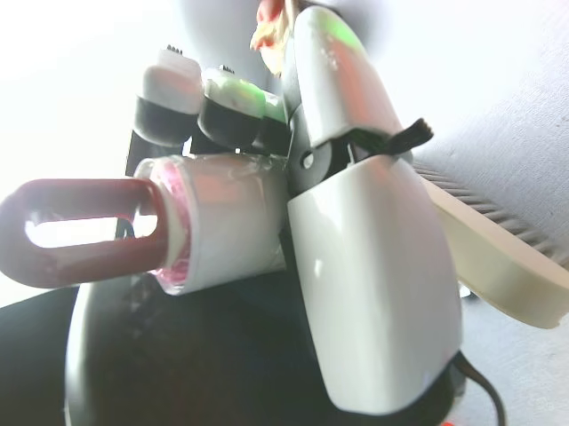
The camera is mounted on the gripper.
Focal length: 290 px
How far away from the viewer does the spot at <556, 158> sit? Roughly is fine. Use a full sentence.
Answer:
Seen from the camera, the spot at <556, 158> lies at a depth of 155 mm.
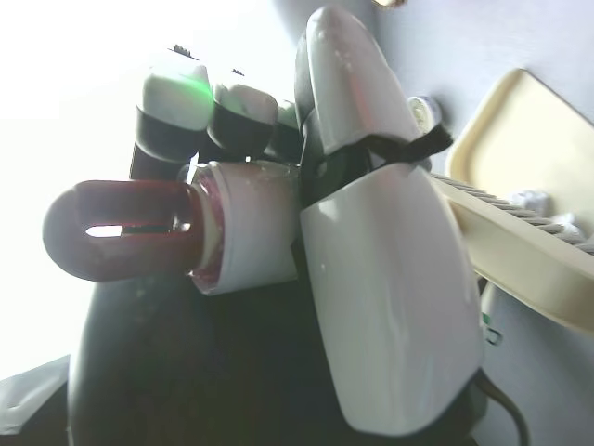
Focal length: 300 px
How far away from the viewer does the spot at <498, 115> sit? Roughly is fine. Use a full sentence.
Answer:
Seen from the camera, the spot at <498, 115> lies at a depth of 208 mm.
